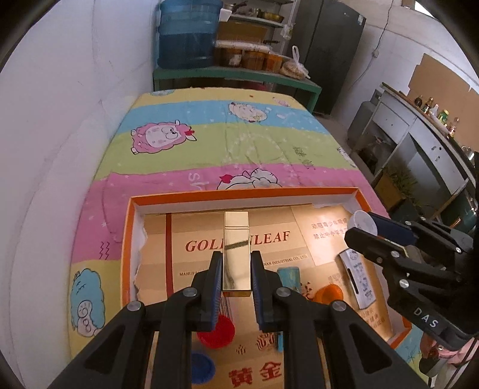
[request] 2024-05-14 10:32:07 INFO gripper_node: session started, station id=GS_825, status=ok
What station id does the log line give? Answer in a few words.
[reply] GS_825
[request] How far is the striped cartoon-sheep blanket @ [227, 143] away from the item @ [236, 254]? Report lengths in centimeters. Leave out the unit.
[reply] 22.5
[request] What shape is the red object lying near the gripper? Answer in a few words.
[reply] Round
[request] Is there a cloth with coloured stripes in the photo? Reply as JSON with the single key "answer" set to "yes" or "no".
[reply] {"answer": "yes"}
[request] If you measured from the camera, would the orange-rimmed tray @ [239, 193] or the striped cartoon-sheep blanket @ [227, 143] be closer?
[reply] orange-rimmed tray
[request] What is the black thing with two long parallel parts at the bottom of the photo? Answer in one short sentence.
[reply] It is a robot gripper.
